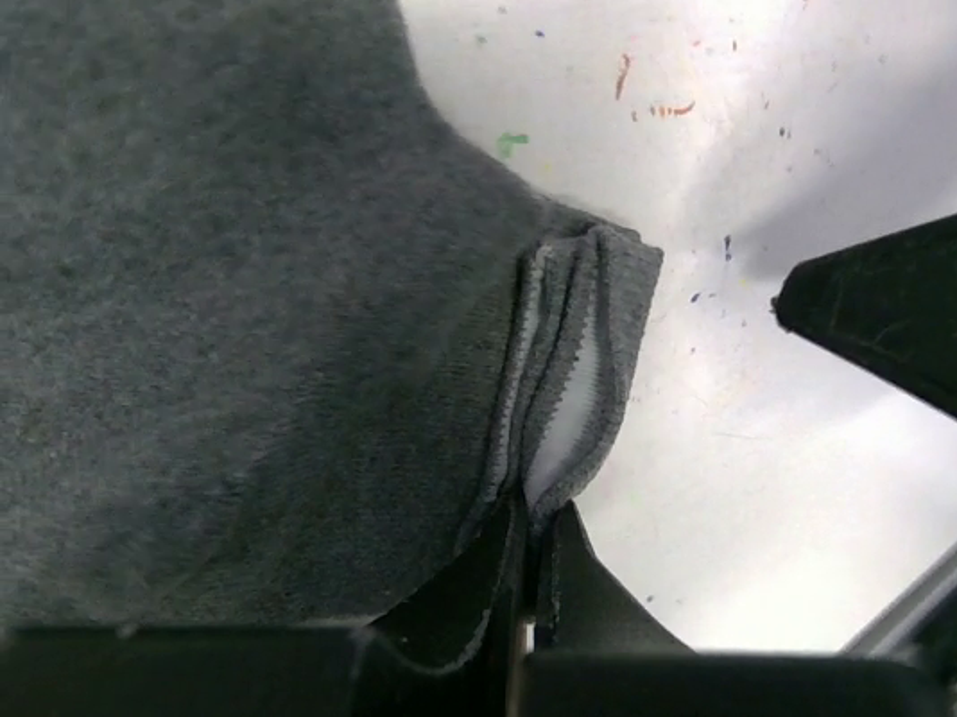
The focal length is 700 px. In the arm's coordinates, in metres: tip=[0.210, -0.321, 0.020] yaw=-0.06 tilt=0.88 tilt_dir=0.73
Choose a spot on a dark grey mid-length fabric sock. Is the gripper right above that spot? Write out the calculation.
Dark grey mid-length fabric sock: at (233, 296)
Going straight down, the gripper lands at: (518, 498)
Error right in the picture ≈ -0.053 m
Error up in the picture ≈ 0.048 m
Picture right, in the arm's axes = (cos(yaw), sin(yaw)) = (cos(-0.06), sin(-0.06)) = (0.998, -0.060)
Picture up, in the arm's axes = (-sin(yaw), cos(yaw)) = (0.060, 0.998)
Move = error right × picture right + error up × picture up = -0.053 × (0.998, -0.060) + 0.048 × (0.060, 0.998) = (-0.050, 0.051) m
New position = tip + move = (0.210, -0.321) + (-0.050, 0.051) = (0.160, -0.270) m
Length of the move = √((-0.050)² + 0.051²) = 0.071 m
Lined up (within 0.02 m)? 0.071 ≥ 0.02, so no
